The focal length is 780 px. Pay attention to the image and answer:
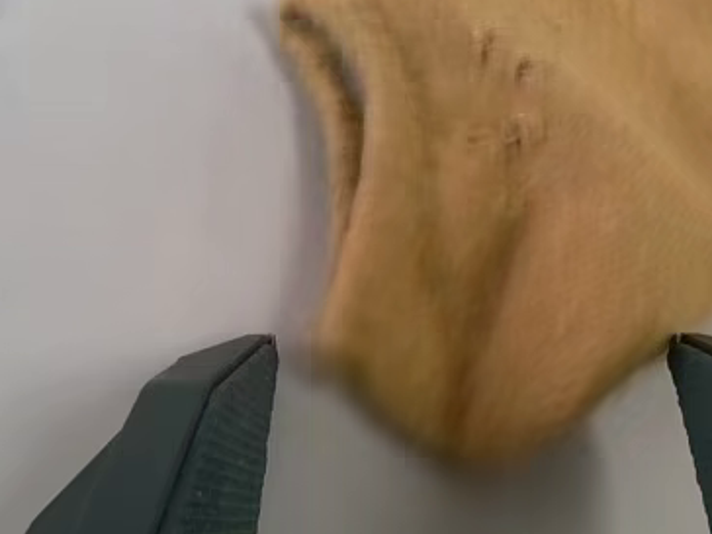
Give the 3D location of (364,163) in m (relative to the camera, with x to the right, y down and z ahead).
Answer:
(0.001, -0.014, 0.107)

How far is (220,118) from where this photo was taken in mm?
115

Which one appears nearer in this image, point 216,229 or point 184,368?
point 184,368

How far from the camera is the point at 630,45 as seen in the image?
0.138 m

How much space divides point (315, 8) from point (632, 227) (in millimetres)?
57

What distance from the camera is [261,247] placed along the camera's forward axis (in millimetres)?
107

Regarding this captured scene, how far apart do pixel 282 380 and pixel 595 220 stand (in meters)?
0.047

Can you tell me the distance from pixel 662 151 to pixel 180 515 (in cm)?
9.2

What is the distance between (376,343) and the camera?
98 mm

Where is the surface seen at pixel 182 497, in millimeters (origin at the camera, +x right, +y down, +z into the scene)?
(-15, 20, 66)

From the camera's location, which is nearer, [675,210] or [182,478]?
[182,478]

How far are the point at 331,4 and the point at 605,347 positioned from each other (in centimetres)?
6.5

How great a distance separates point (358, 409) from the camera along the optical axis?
101mm

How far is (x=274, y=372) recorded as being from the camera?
9.6 cm

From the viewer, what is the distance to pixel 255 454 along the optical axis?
8.3 centimetres

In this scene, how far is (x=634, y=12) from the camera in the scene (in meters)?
0.143

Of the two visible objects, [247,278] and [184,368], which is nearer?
[184,368]

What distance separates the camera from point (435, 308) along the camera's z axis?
10.2cm

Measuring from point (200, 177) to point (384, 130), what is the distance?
27 mm

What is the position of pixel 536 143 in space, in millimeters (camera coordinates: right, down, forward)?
(26, -18, 111)
